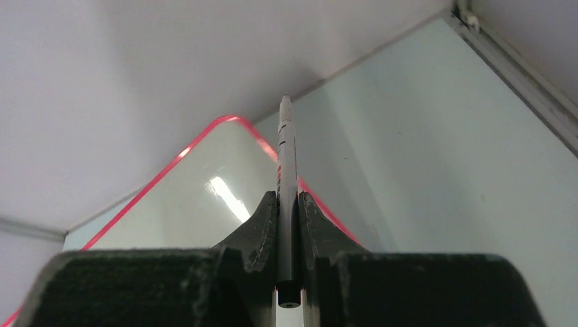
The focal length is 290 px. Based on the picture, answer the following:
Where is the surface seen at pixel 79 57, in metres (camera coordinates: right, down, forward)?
(-0.354, -0.180, 0.485)

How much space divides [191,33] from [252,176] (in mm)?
332

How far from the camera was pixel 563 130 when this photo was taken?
351 mm

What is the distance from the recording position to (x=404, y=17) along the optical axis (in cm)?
53.2

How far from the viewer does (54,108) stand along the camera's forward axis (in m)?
0.55

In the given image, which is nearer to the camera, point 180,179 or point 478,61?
point 180,179

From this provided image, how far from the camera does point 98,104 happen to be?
563 mm

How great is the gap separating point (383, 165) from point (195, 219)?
28.8cm

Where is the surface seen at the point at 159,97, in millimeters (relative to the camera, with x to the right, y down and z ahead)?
(-262, -133, 577)

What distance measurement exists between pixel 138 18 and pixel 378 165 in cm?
43.9

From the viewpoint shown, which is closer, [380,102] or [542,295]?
[542,295]

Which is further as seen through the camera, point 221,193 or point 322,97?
point 322,97

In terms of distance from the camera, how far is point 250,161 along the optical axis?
0.923 feet

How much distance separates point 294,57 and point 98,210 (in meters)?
0.72

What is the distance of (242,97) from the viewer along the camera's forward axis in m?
0.61

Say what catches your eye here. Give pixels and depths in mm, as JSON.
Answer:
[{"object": "slim white marker", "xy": [287, 157], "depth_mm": 156}]

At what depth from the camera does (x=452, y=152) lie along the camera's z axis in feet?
1.33

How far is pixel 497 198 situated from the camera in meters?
0.35
